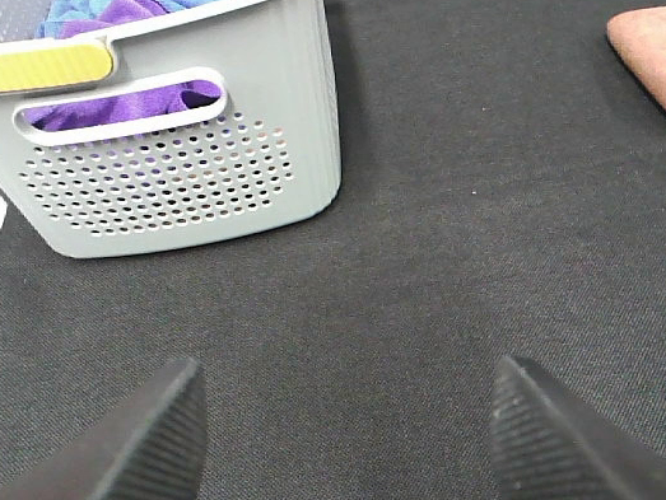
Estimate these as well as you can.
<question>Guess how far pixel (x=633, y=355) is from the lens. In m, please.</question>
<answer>0.382 m</answer>
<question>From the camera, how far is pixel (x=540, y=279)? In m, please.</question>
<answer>0.423 m</answer>
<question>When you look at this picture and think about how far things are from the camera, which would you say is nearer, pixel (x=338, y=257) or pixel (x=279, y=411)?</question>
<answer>pixel (x=279, y=411)</answer>
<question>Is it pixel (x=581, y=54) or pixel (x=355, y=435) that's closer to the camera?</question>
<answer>pixel (x=355, y=435)</answer>
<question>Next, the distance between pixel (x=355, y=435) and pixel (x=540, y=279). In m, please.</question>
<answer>0.163 m</answer>
